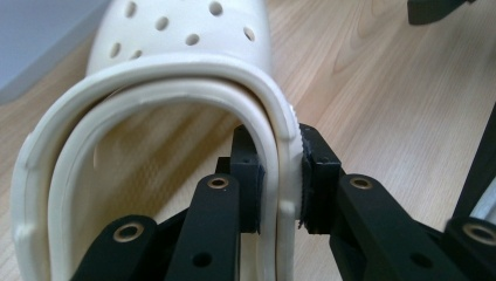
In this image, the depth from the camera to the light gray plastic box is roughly 6.5 inches.
